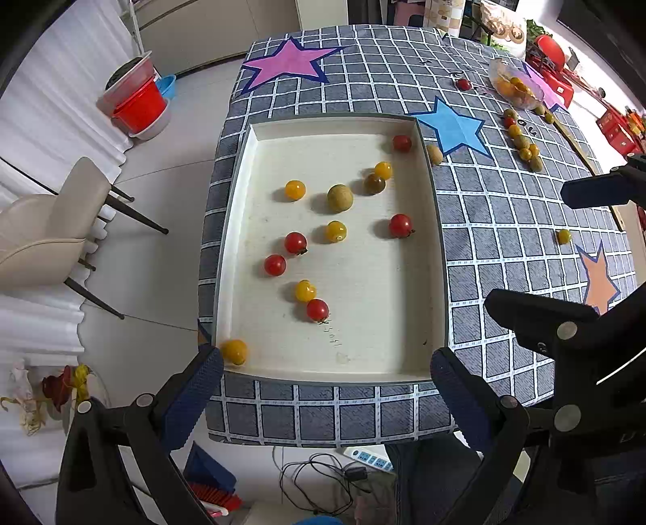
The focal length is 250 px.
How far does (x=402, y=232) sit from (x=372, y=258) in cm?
4.0

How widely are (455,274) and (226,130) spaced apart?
364mm

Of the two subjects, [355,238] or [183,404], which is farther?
[355,238]

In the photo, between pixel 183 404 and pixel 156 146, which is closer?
pixel 183 404

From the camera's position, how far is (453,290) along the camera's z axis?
0.757 ft

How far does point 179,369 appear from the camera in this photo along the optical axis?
800mm

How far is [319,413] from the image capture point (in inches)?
8.49

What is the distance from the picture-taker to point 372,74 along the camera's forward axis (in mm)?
313

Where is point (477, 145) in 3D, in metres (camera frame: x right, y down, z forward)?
(0.213, -0.182, 0.267)

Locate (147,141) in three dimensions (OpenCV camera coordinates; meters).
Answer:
(-1.111, -0.836, 1.096)

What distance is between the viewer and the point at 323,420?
213 mm

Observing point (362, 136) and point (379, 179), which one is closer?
point (379, 179)

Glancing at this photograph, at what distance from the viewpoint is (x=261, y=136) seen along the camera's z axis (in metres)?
0.286

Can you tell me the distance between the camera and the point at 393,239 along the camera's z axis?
0.245 meters

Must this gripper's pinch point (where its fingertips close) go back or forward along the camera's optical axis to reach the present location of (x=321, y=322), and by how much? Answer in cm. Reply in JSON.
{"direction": "forward", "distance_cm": 10.1}

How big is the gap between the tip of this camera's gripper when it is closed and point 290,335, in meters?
0.110

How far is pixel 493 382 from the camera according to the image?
20.4cm

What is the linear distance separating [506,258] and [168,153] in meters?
1.477

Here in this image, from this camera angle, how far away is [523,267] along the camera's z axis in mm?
227

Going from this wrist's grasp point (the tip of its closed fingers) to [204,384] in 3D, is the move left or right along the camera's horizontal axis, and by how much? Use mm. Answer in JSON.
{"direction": "left", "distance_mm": 48}

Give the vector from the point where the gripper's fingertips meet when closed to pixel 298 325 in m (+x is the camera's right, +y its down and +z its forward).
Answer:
(-0.025, 0.013, 0.103)

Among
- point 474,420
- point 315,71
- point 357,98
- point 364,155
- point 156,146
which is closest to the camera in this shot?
point 474,420

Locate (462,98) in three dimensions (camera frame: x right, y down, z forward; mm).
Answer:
(228, -294, 290)

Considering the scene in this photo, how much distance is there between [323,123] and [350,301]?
0.712 feet

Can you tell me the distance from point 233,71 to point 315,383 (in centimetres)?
186.3

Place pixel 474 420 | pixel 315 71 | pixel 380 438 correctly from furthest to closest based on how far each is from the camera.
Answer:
pixel 315 71 → pixel 380 438 → pixel 474 420

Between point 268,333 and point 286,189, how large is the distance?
14.9 cm
